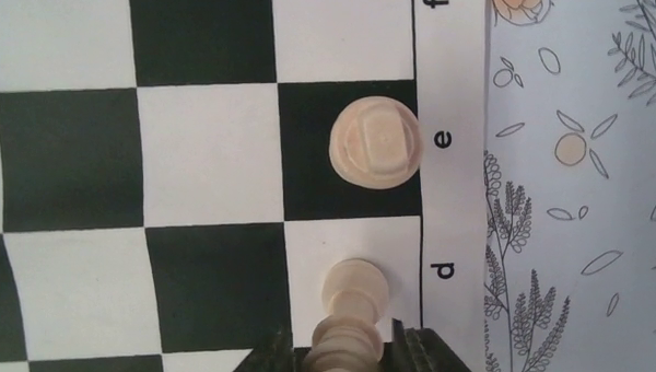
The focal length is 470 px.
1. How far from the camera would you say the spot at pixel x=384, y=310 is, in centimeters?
12.7 cm
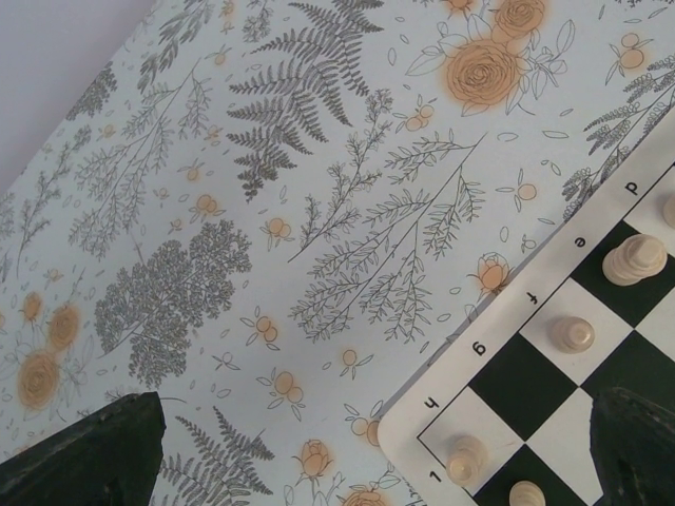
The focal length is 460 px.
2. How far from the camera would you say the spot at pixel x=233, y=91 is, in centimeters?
32.4 cm
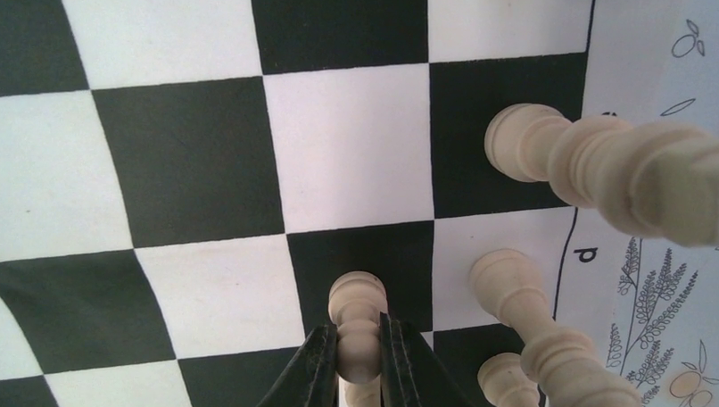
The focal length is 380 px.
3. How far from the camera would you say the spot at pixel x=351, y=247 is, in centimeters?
10.0 cm
